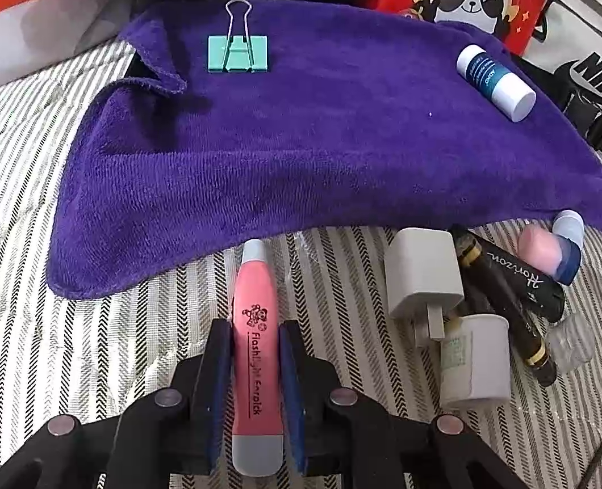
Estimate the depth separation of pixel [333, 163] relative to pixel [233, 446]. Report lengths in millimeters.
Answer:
33
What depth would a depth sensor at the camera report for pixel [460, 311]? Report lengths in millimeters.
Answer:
134
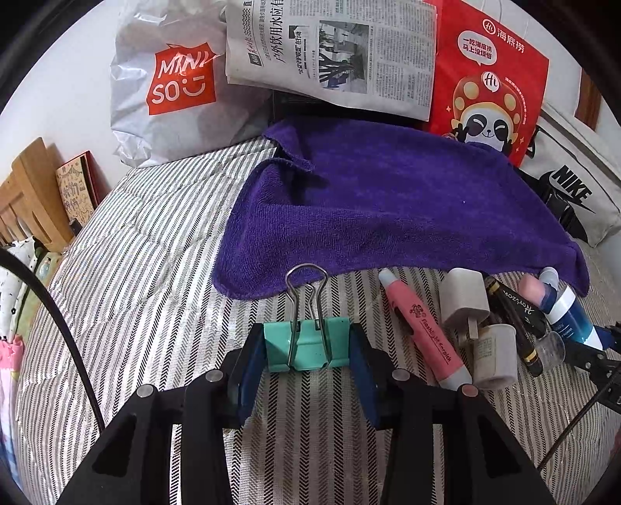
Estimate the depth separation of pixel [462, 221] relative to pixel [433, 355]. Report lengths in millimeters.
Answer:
77
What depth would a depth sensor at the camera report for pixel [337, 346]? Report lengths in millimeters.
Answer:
109
